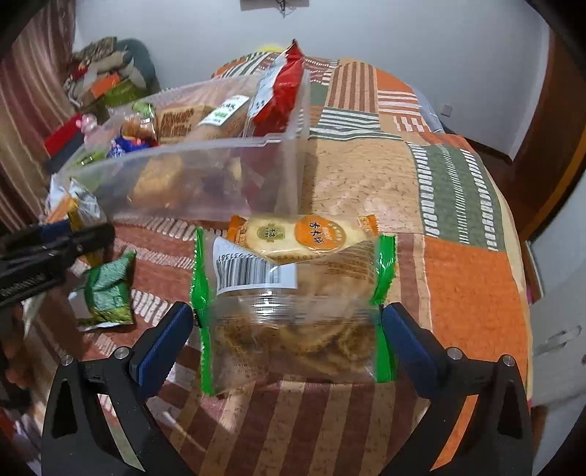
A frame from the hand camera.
Of the spot at (272, 78) and the spot at (398, 250), the one with the larger depth is the spot at (398, 250).
From the viewpoint of this photo, the spot at (377, 263) is 109 millimetres away.
The spot at (332, 378) is at a depth of 94 millimetres.
